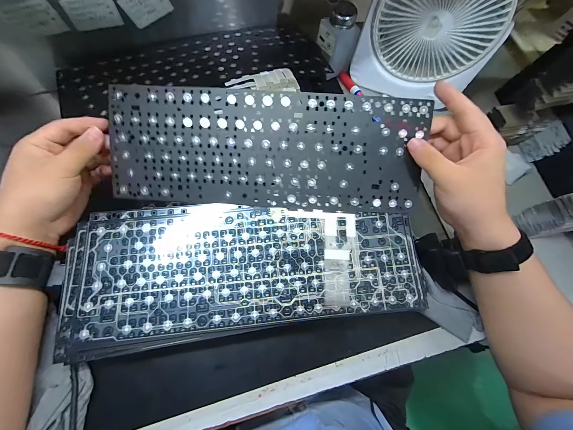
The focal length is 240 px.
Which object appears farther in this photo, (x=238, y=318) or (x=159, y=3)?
(x=159, y=3)

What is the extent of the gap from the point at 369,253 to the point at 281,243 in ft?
0.324

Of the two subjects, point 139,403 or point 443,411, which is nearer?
point 139,403

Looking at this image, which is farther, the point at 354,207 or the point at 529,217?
the point at 529,217

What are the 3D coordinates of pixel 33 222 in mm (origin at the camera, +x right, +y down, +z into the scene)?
(-242, 7, 231)

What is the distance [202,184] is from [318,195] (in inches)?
5.10

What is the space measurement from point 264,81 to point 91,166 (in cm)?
24.8

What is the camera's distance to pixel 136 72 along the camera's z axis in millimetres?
353

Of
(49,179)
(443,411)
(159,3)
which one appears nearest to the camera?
(49,179)

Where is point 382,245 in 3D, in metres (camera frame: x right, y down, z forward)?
(0.107, 0.033, 0.269)

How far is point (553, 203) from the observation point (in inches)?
13.09

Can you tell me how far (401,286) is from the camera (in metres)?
0.261

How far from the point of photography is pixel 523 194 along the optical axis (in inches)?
15.58

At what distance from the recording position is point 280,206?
26.9 centimetres

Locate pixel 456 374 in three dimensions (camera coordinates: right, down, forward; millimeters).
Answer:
(743, 693, 1053)

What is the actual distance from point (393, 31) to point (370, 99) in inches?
7.95

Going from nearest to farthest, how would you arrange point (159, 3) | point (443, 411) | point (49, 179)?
point (49, 179) < point (159, 3) < point (443, 411)

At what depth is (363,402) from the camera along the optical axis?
0.395m

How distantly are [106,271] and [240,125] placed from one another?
8.10 inches

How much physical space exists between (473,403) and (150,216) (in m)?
1.417

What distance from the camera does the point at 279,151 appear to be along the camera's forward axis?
26.0 cm

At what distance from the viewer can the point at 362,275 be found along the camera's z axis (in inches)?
10.34

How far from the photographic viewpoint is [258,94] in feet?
0.828
